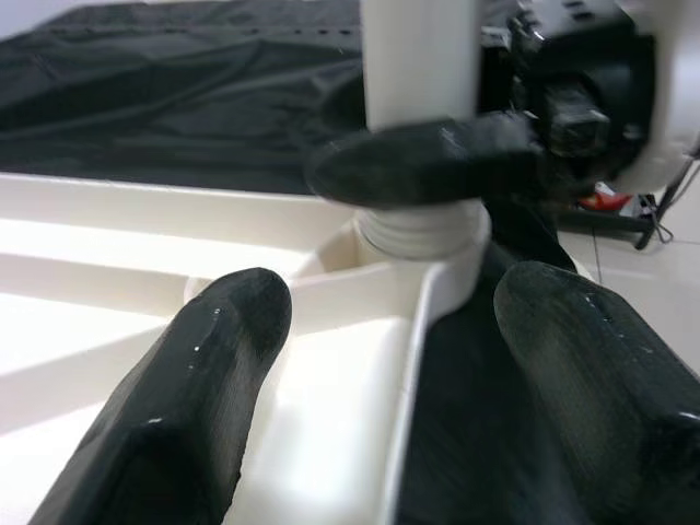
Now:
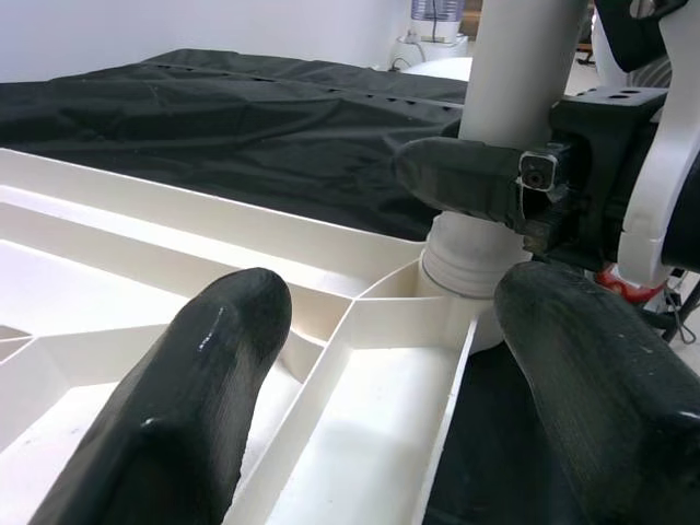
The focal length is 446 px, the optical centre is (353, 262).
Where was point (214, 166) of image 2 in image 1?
[126, 144]
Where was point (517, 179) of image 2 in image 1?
moved
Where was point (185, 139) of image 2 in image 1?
[88, 116]
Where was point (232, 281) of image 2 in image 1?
on the gripper
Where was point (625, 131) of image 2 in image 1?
moved
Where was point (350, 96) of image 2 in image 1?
[276, 35]
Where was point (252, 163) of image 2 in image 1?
[168, 133]
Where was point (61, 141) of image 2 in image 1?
out of view
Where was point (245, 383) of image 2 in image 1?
on the gripper
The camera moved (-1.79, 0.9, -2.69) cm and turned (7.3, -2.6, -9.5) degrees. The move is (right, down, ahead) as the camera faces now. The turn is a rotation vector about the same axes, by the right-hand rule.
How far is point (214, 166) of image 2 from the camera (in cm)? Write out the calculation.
Match in image 1: (126, 144)
Lens distortion: small
Corrected for the turn = (126, 144) rotated by (-7.3, 2.6, 9.5) degrees = (174, 173)
Disparity in x = 174 - 214 = -40 px
Pixels from centre = 174 - 353 = -179 px
Depth = (focal length * move right - pixels from centre * move ahead) / disparity = (446 * (-1.79) - (-179) * (-2.69)) / (-40) = (-798.34 - 481.51) / (-40) = -1279.85 / (-40) = 32.0 cm
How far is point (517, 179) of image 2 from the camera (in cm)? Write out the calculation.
Match in image 1: it moved, so can't triangulate
Estimated depth ~ 13.9 cm
